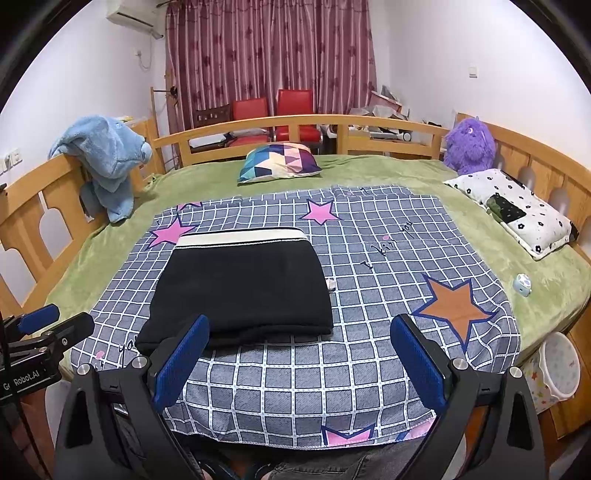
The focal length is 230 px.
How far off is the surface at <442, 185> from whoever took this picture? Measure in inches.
35.9 in.
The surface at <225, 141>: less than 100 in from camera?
Yes.
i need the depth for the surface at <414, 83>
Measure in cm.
151.9 cm.
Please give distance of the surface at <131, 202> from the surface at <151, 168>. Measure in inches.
18.9 in.
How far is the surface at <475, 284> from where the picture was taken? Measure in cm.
40.1 cm.
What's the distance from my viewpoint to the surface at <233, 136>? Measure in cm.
187.6 cm.
